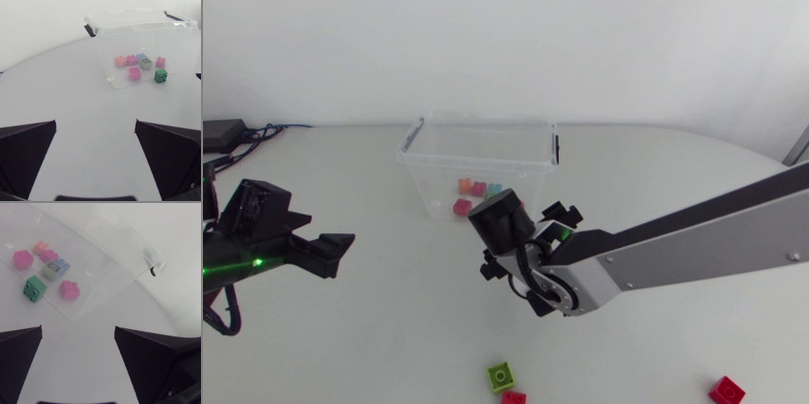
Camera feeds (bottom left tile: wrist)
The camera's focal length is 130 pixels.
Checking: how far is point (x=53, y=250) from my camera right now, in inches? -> 6 in
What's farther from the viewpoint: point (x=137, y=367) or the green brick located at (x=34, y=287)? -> The green brick located at (x=34, y=287)
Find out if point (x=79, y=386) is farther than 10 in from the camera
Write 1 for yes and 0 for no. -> 0
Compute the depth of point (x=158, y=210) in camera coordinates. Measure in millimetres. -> 416 mm
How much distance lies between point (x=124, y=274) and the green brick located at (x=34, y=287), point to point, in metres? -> 0.14 m
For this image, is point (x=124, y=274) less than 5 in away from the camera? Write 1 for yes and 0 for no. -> 0
